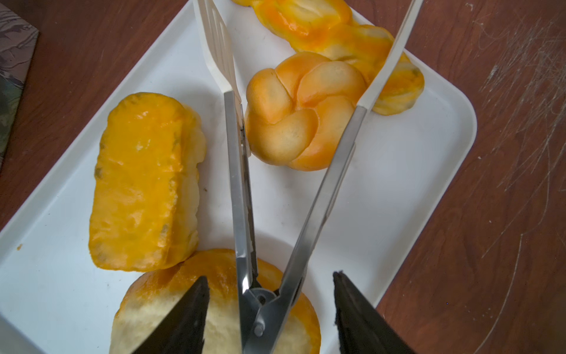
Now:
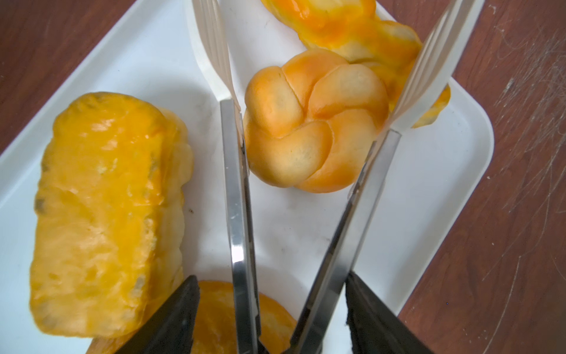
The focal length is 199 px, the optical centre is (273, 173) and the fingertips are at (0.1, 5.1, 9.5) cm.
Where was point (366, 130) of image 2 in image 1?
[345, 112]
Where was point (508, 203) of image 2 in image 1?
[504, 182]
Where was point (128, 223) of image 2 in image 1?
[157, 185]
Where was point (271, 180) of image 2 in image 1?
[268, 159]
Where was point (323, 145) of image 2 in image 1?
[309, 126]
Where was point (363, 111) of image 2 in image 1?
[341, 97]
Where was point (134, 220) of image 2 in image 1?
[161, 183]
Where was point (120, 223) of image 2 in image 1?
[151, 186]
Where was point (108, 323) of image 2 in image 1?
[142, 258]
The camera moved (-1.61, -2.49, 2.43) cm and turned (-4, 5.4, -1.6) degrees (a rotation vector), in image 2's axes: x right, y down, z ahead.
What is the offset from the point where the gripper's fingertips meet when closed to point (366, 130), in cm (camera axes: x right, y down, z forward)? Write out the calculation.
Same point in image 1: (345, 112)
Lens distortion: small
Without the rotation = (345, 112) rotated by (4, -5.4, 1.6) degrees = (328, 100)
Parallax in x = 328 - 366 = -38 px
Pixels from centre = 328 - 273 = 55 px
Depth = (focal length * move right - pixels from centre * move ahead) / parallax = (199 * (-1.61) - 55 * 2.43) / (-38) = (-320.39 - 133.65) / (-38) = -454.04 / (-38) = 11.9 cm
Right of the camera ~ 5.6 cm
Down from the camera ~ -2.4 cm
Offset = (right, down, depth) - fingertips = (5.6, -2.4, 11.9) - (0.1, 5.1, 9.5) = (5.5, -7.5, 2.4) cm
If I closed now, would that point be between the fingertips? no
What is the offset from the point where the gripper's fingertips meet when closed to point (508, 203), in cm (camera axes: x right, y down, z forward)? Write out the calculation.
Same point in image 1: (504, 182)
Lens distortion: small
Without the rotation = (504, 182) rotated by (4, -5.4, 1.6) degrees = (464, 173)
Parallax in x = 464 - 508 = -44 px
Pixels from centre = 464 - 273 = 191 px
Depth = (focal length * move right - pixels from centre * move ahead) / parallax = (199 * (-1.61) - 191 * 2.43) / (-44) = (-320.39 - 464.13) / (-44) = -784.52 / (-44) = 17.8 cm
Right of the camera ~ 21.2 cm
Down from the camera ~ 2.5 cm
Offset = (right, down, depth) - fingertips = (21.2, 2.5, 17.8) - (0.1, 5.1, 9.5) = (21.1, -2.6, 8.3) cm
If I closed now, would that point be between the fingertips? no
